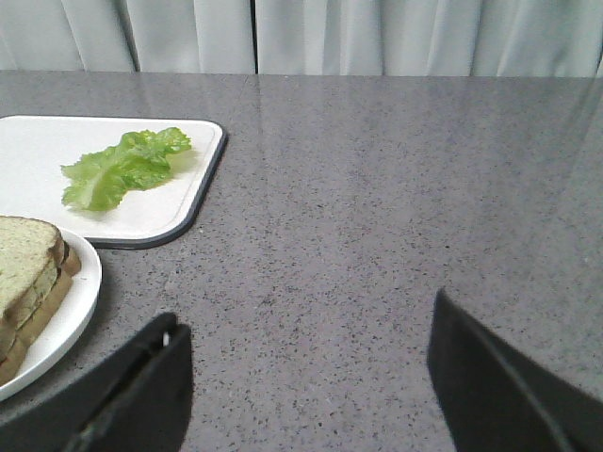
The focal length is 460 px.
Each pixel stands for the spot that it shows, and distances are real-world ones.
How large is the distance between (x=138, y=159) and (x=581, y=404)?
1.545 feet

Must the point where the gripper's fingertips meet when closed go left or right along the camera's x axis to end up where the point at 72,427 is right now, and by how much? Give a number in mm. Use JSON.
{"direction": "left", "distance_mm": 36}

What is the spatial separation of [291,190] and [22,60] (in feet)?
1.836

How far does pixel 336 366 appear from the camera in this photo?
31.4 centimetres

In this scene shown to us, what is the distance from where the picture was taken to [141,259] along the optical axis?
40.0 cm

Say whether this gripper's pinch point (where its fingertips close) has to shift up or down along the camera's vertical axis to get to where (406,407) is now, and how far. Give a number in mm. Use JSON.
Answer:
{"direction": "down", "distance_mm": 88}

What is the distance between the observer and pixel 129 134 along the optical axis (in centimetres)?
53.1

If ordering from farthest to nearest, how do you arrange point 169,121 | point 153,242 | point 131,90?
point 131,90
point 169,121
point 153,242

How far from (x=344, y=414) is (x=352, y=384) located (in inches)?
0.86

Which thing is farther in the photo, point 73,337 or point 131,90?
point 131,90

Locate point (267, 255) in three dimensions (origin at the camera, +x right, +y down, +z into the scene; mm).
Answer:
(-28, 35, 404)

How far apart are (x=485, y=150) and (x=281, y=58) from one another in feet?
1.161

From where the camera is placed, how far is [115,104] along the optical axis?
65.7 centimetres

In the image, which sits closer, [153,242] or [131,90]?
[153,242]

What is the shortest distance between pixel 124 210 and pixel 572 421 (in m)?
0.436

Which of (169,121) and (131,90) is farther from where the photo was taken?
(131,90)

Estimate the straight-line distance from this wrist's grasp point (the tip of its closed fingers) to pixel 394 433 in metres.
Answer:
0.196

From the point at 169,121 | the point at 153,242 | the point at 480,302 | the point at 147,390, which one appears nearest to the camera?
the point at 147,390

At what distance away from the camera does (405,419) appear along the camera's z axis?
285mm

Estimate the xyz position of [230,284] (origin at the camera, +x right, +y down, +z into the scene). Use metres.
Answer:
(-0.055, 0.057, 0.376)

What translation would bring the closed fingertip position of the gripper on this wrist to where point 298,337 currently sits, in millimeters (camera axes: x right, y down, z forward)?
(-3, 56, 217)

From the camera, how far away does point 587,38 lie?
688 millimetres

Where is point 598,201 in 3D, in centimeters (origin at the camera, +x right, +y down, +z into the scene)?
(29.7, -1.4, 46.4)

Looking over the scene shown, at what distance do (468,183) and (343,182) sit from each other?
0.432ft

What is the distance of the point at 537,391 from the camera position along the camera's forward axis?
74 millimetres

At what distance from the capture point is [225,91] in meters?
0.692

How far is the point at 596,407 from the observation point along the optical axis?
0.229 ft
